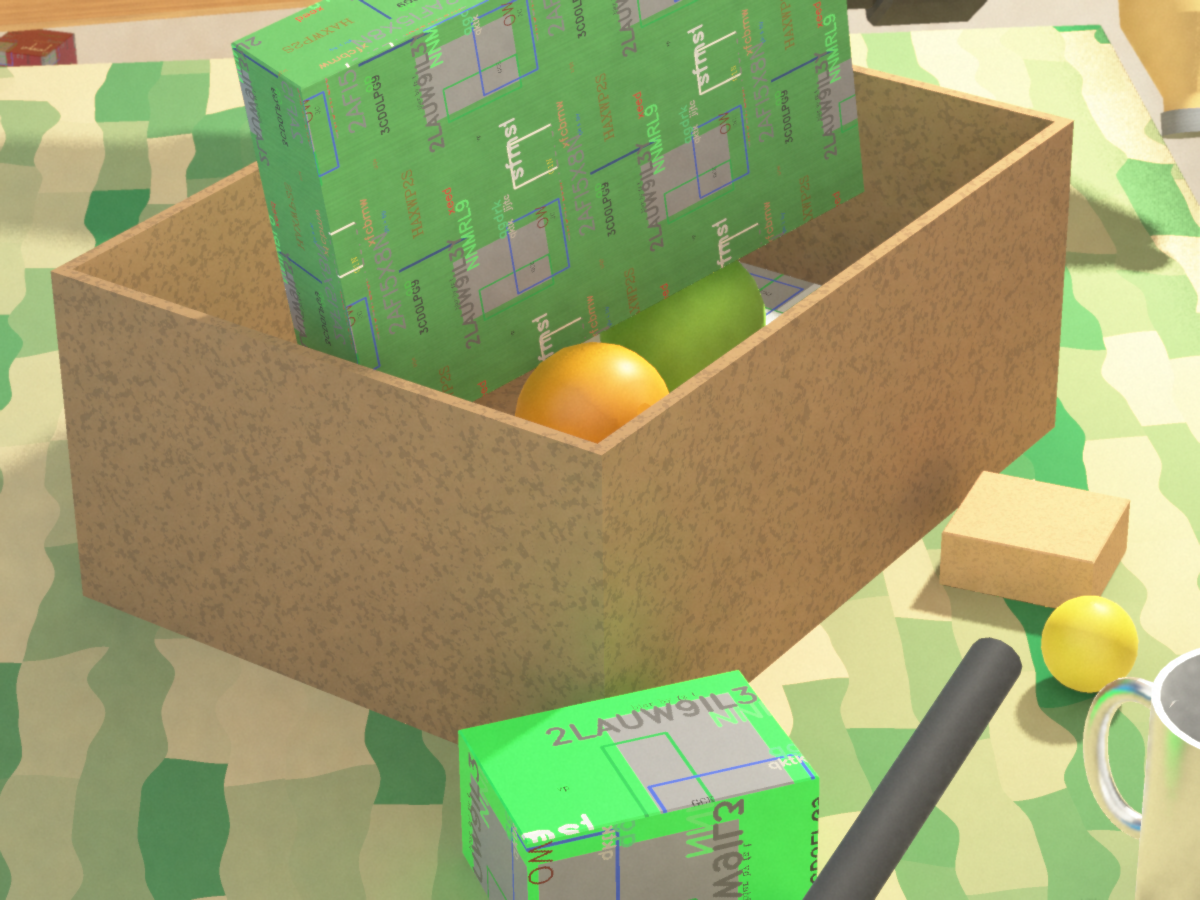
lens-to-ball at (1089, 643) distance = 1.48 m
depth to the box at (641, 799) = 1.33 m
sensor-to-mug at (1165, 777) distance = 1.30 m
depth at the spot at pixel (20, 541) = 1.64 m
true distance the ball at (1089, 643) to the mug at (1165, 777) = 0.19 m
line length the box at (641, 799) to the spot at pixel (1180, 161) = 2.57 m
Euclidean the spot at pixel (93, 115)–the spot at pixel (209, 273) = 0.52 m
